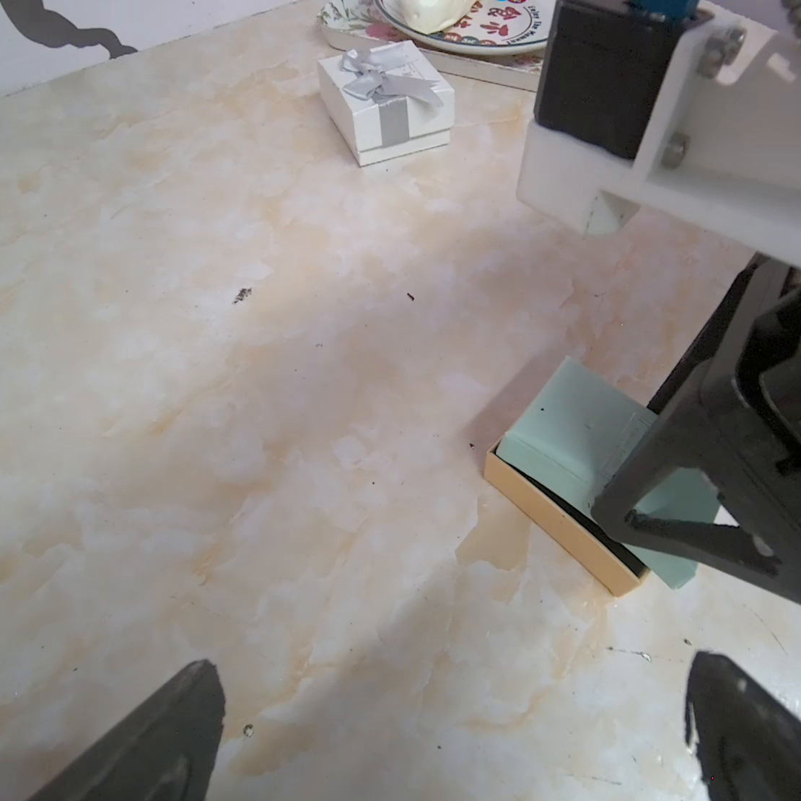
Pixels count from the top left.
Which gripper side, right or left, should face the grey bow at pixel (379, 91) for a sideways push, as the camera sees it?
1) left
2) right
1)
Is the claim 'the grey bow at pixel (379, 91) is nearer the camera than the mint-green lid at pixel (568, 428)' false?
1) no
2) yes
2)
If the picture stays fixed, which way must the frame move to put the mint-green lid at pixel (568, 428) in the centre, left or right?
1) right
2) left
1)
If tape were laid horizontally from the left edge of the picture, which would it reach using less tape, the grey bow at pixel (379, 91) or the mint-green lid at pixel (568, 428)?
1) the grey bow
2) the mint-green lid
1)
